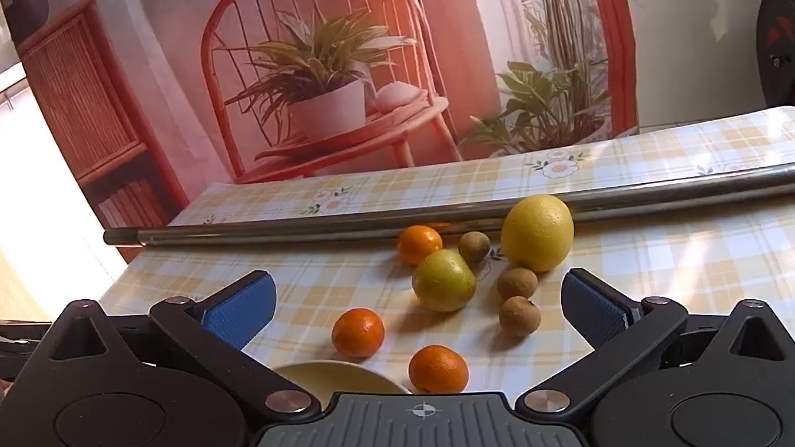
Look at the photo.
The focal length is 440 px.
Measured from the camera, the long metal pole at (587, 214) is 13.7 in away.
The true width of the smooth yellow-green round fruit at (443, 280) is 1.7 in.
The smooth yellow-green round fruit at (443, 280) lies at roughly 12.0 in from the camera.
